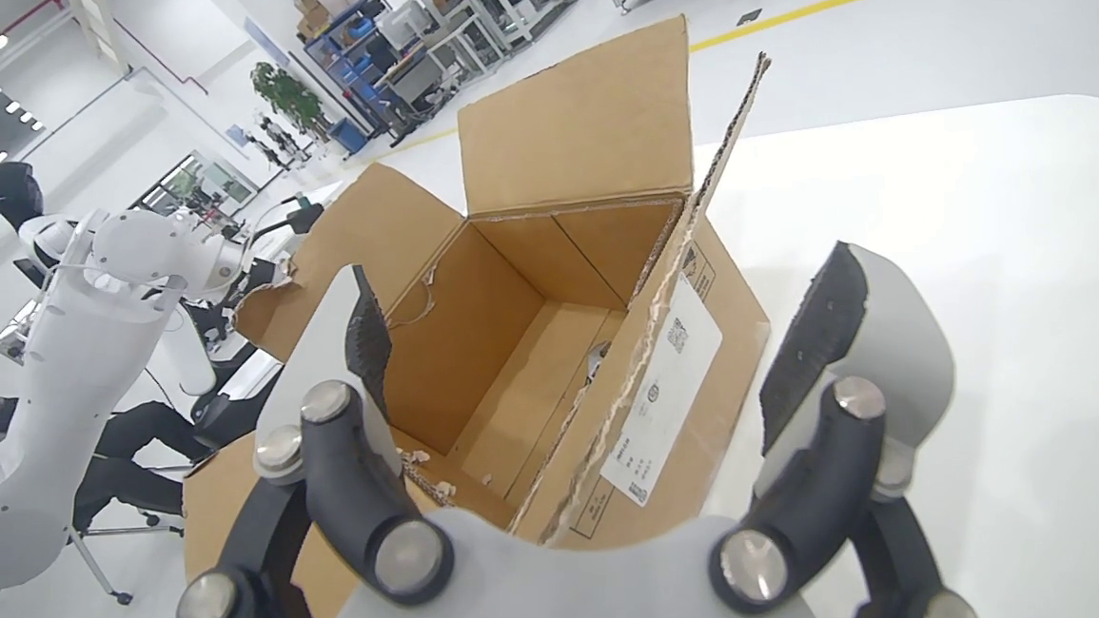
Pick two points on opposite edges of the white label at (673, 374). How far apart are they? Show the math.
Physical size ~ 12.8 cm
Endpoints: (626, 494), (702, 302)
Size in the image = sqrt((702 - 626)**2 + (494 - 302)**2) = 206 px
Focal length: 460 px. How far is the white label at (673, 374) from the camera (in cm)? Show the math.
Depth = focal length * physical size / size in the image = 460 * 12.8 / 206 = 28.6 cm
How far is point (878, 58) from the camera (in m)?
1.530
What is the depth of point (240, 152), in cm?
600.4
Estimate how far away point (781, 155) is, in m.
0.525
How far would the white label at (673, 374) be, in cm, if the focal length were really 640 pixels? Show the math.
Depth = focal length * physical size / size in the image = 640 * 12.8 / 206 = 39.8 cm
